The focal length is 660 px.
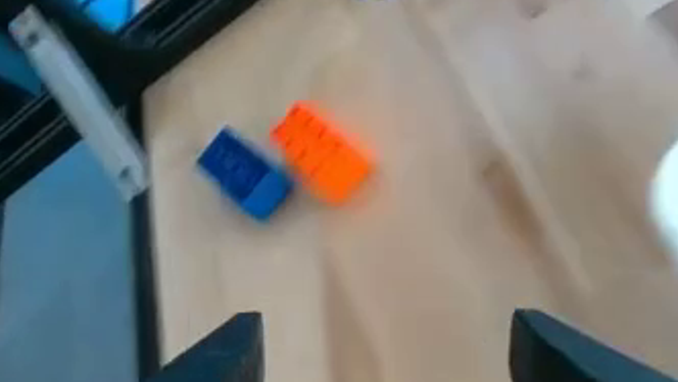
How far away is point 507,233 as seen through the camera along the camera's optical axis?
0.302 metres

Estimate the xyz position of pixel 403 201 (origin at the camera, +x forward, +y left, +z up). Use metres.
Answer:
(0.343, -0.033, -0.006)

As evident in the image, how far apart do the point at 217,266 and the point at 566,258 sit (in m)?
0.206

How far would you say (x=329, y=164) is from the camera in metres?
0.360

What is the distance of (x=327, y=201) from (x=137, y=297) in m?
0.148

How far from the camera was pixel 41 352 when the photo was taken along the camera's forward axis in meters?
1.844

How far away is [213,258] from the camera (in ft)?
1.318

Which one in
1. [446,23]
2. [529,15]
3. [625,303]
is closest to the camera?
[625,303]

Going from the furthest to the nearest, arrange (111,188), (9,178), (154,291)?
(9,178) → (111,188) → (154,291)

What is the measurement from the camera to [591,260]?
274mm

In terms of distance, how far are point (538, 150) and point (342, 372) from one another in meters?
0.140

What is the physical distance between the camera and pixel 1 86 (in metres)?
2.464

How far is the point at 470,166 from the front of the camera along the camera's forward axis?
1.084 ft

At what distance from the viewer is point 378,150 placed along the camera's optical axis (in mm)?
370

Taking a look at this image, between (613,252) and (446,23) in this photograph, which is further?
(446,23)

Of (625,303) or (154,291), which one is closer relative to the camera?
(625,303)

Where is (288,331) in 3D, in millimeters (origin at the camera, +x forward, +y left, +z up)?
(343, 26, -74)

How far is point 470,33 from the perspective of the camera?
1.222ft

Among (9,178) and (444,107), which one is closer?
(444,107)

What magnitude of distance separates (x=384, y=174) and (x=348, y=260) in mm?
51

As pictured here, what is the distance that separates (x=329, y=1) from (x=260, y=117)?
9.5cm

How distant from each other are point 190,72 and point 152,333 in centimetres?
21.4

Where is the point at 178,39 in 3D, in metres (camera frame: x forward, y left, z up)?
(0.523, 0.126, 0.118)
